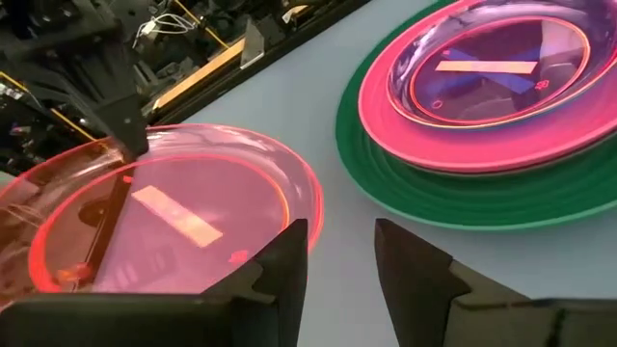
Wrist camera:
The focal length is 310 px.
how far r the fingers from the green plate seen at (463, 197)
Report lengths in inches. Number only.
5.3
